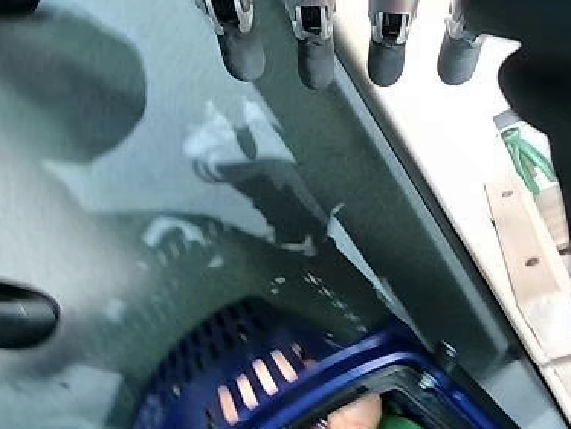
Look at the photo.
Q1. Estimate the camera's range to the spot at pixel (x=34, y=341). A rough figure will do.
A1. 25 in

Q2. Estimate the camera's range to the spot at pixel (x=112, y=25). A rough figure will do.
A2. 23 in

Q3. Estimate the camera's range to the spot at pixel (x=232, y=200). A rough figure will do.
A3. 26 in

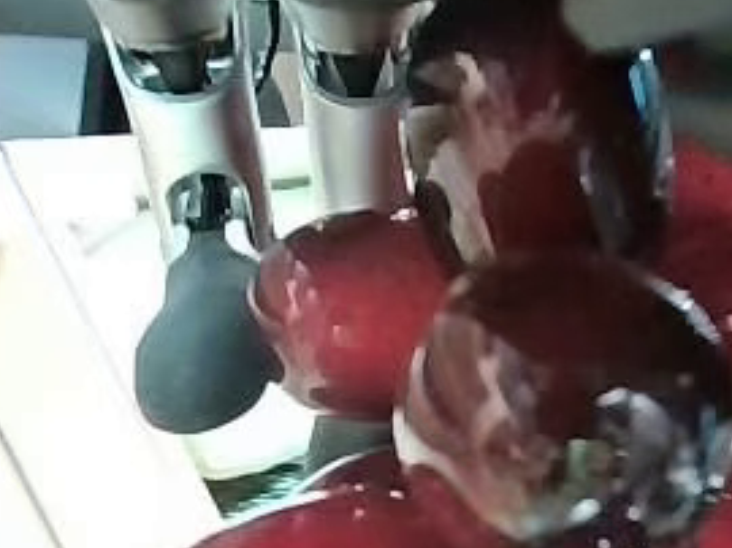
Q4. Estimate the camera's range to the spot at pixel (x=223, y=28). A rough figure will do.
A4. 4 in

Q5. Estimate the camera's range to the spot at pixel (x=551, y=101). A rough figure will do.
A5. 3 in

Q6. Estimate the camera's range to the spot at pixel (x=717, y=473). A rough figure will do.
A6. 3 in

